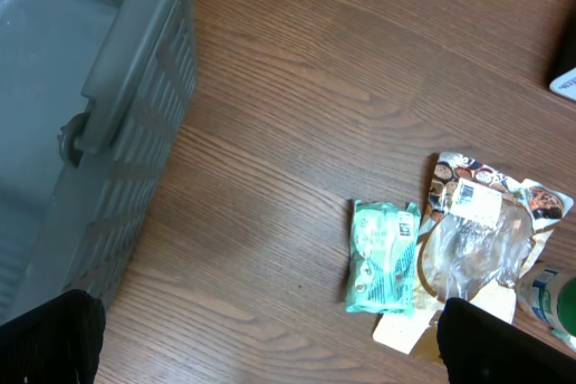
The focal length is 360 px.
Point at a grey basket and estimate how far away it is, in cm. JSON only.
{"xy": [36, 53], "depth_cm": 38.1}
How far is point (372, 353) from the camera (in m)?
0.410
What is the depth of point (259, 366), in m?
0.405
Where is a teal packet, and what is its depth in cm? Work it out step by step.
Pixel: (385, 226)
Endpoints: (378, 313), (387, 204)
Span in pixels = sqrt((387 - 378)^2 + (313 - 204)^2) = 109 px
Actual span ≈ 11.5 cm
Depth = focal length * actual span / span in pixels = 360 * 11.5 / 109 = 38.0 cm
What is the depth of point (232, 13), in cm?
41.1
